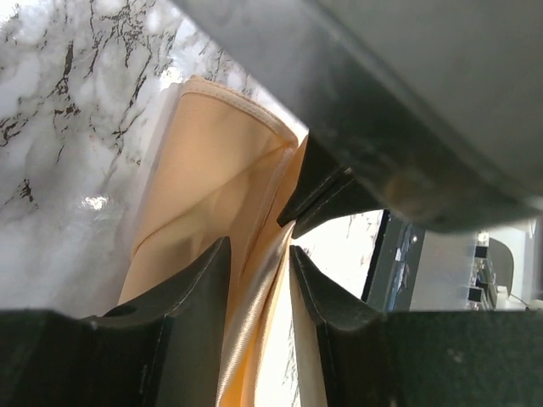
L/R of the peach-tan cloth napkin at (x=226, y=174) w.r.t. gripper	Left
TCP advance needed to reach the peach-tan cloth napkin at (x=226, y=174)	40 millimetres
